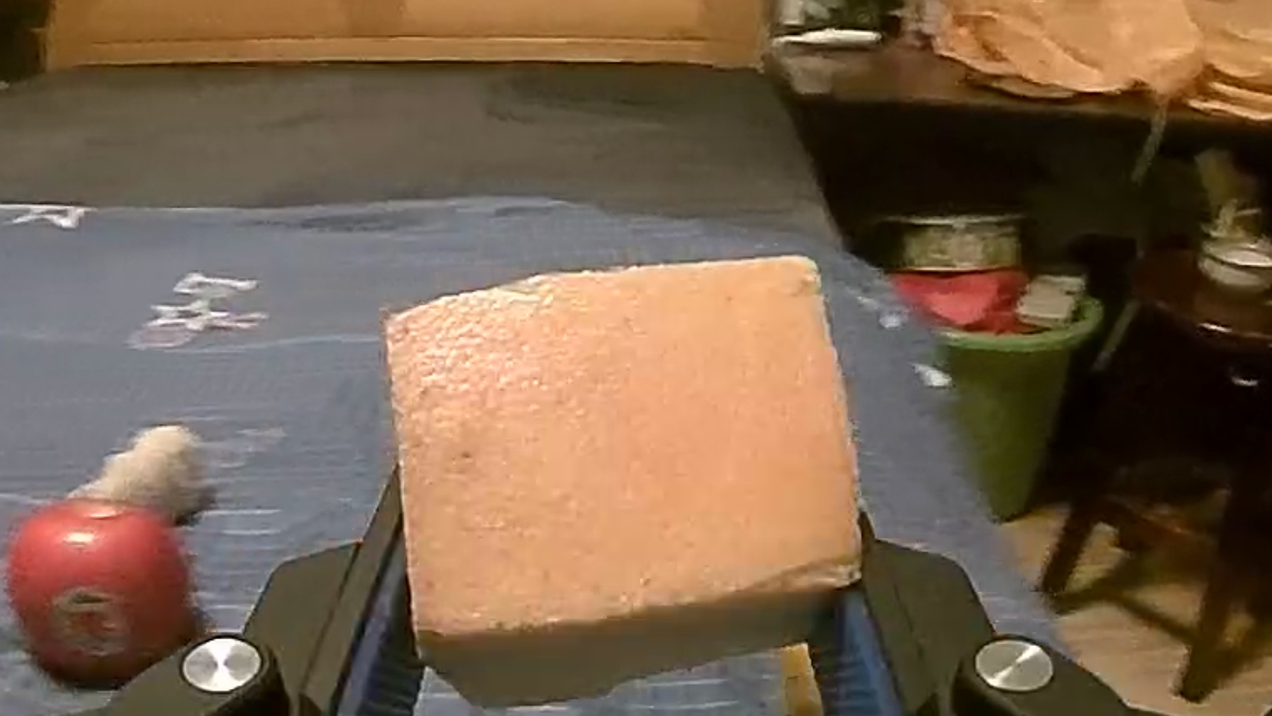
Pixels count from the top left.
To shift a zoomed-in viewing window from the pink sponge over to the pale fuzzy wad, would the window move right or left?
=> left
If the red apple were moved to the other side of the pink sponge, which way would it travel in the picture, left or right?
=> right
If a marble started at the red apple and rolled straight toward the left edge of the photo, would it cross the photo's centre line?
=> no
If the green bin at pixel column 1014, row 406 is the target, which direction of camera turn would correct the aim, left or right?
=> right
Flicking between left and right images of a stereo camera here, which would appear to jump more: the pink sponge or the pale fuzzy wad?
=> the pink sponge
In a top-to-bottom list of what's in the photo, would the red apple be placed ahead of the pale fuzzy wad?
=> no
